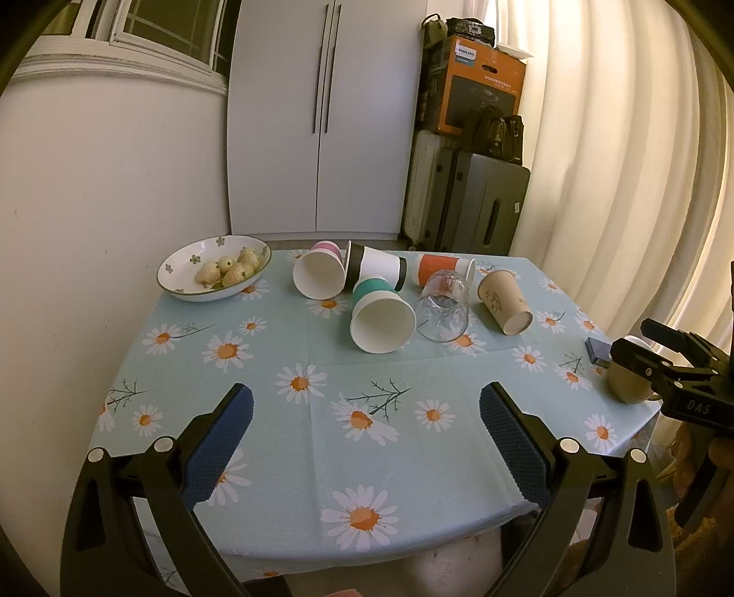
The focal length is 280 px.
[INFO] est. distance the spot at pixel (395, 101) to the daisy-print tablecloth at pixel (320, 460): 159.1 centimeters
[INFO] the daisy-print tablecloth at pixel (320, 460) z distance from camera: 22.2 centimeters
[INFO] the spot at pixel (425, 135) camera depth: 126.4 centimeters
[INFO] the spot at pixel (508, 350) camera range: 36.4 centimeters
